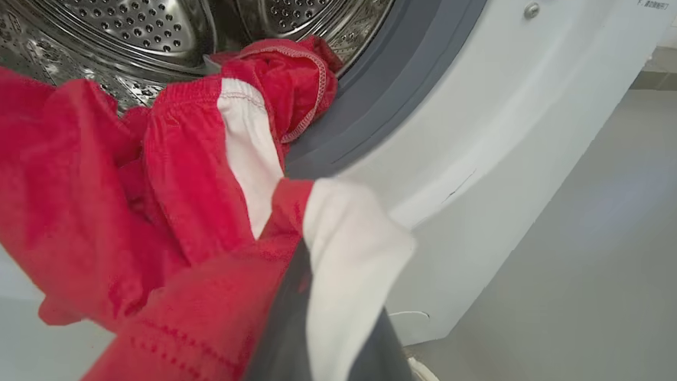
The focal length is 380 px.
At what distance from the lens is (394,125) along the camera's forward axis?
0.24 m

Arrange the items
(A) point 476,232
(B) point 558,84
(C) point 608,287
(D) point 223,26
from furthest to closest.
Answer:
1. (C) point 608,287
2. (D) point 223,26
3. (A) point 476,232
4. (B) point 558,84

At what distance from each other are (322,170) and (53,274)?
0.506ft

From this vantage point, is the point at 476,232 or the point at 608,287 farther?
the point at 608,287

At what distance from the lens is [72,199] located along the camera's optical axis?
0.504 ft

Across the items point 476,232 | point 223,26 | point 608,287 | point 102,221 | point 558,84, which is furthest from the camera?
point 608,287

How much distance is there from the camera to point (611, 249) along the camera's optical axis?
27.18 inches

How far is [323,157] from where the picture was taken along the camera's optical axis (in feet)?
0.80

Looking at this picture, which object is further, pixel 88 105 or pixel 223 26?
pixel 223 26

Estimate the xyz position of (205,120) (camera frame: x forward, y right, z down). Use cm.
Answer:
(17.3, -6.3, -3.3)

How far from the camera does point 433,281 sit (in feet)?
1.26

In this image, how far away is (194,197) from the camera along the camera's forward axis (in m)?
0.16

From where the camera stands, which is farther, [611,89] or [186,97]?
[611,89]

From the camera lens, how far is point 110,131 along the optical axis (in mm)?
174

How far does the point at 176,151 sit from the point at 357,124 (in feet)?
0.35

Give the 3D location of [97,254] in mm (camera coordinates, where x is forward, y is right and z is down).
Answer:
(141, -92, 24)

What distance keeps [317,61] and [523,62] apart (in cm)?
12.6

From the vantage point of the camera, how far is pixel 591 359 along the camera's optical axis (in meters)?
0.53

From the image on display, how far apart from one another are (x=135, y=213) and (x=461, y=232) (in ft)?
0.84

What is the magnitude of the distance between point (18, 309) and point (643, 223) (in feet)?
3.22

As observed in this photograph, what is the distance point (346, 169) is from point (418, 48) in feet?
0.30

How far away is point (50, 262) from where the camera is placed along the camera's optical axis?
14.3 cm

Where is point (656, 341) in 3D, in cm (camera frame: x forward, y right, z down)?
(56.5, 48.3, 23.0)
